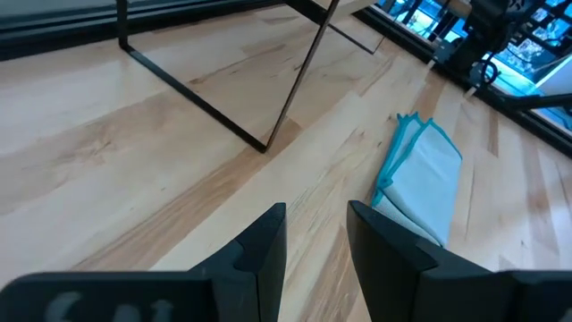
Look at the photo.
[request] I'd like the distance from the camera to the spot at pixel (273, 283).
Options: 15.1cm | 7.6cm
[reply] 7.6cm
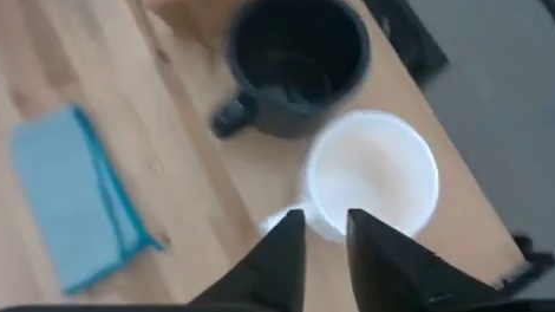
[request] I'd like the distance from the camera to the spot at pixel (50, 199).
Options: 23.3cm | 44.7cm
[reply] 44.7cm
